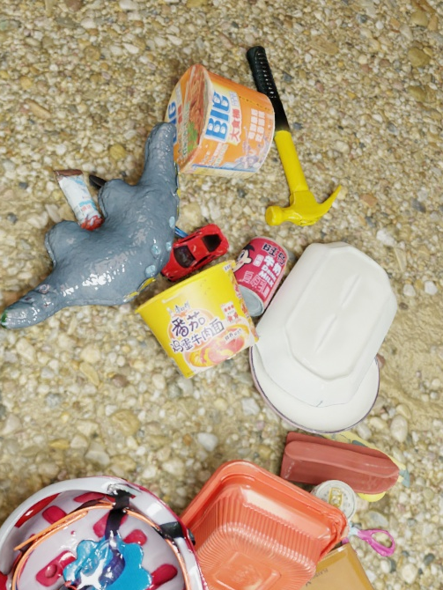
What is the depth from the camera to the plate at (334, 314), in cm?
109.0
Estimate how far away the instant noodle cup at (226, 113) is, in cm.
112.3
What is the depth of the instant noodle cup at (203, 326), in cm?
101.7
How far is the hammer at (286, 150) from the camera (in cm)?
122.1
